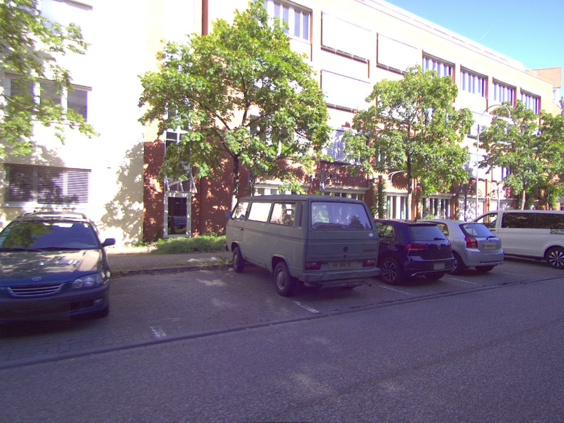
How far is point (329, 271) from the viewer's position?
6.22 metres

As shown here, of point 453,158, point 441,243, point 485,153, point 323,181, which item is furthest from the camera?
point 485,153

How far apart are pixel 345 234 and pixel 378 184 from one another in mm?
16912

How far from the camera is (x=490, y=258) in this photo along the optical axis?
9.37 metres

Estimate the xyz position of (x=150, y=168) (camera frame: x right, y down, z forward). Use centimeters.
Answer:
(-636, -200, 1683)

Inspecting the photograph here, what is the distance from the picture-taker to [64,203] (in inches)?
575

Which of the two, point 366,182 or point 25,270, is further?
point 366,182

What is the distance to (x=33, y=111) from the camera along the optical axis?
11.8m

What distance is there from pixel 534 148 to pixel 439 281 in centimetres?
1953

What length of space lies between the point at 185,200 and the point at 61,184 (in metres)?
5.43

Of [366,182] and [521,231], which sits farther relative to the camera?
[366,182]

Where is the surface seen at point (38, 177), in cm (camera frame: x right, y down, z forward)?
(-1163, -157, 1662)

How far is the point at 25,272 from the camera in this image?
13.9 feet

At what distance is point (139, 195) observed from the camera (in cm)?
1586

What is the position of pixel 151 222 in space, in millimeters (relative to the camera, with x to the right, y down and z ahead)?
(-6318, 505, 16787)

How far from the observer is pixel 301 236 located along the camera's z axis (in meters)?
6.03

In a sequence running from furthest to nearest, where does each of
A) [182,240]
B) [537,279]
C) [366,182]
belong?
[366,182]
[182,240]
[537,279]

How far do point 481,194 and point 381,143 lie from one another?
17.7 metres

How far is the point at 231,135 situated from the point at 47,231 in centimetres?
599

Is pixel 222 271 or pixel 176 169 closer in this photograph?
pixel 222 271

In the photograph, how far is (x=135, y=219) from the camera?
1580 centimetres

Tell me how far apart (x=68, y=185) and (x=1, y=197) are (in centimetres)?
339

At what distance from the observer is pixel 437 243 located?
7867mm
